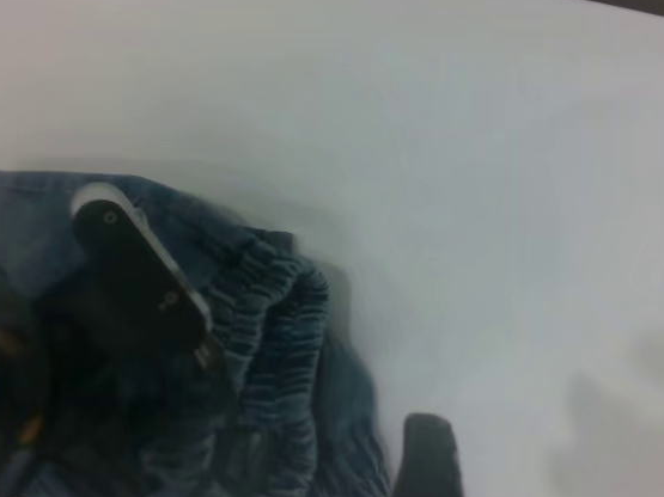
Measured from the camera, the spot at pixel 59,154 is 519 millimeters away.
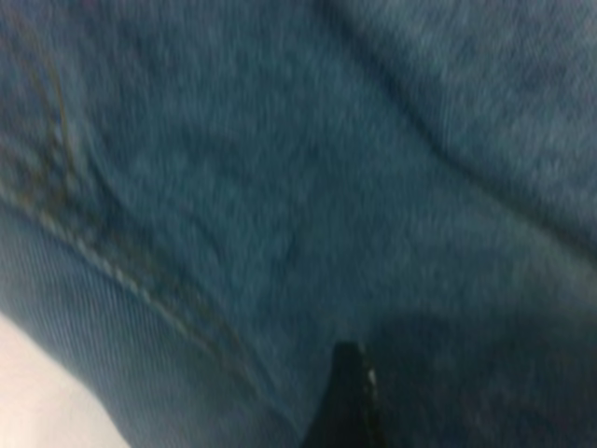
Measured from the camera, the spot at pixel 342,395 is 99 millimeters away.
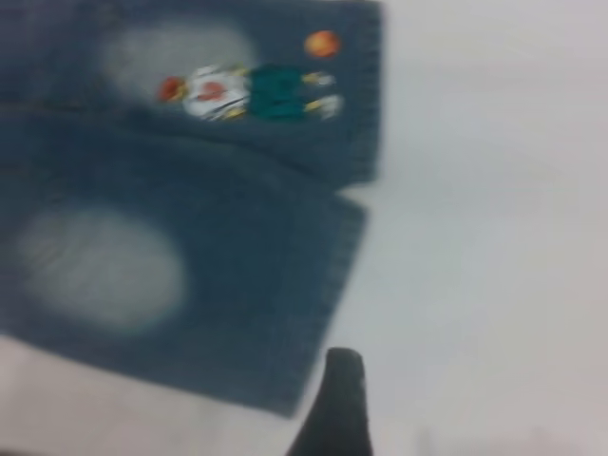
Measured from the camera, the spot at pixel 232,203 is 482 millimeters away.
